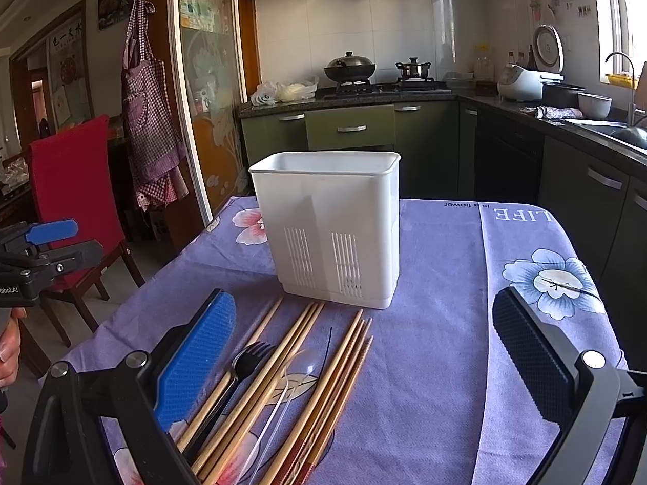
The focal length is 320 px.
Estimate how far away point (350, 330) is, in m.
0.299
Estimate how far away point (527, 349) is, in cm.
8.0
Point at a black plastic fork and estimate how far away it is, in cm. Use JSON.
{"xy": [247, 363], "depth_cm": 26.1}
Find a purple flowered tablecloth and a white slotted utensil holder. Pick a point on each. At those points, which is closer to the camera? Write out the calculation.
Purple flowered tablecloth: at (429, 355), depth ≈ 26.4 cm
White slotted utensil holder: at (334, 227), depth ≈ 29.2 cm
Compare the depths: 26.4 < 29.2
Closer to the camera: purple flowered tablecloth
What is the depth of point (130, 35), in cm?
93.0
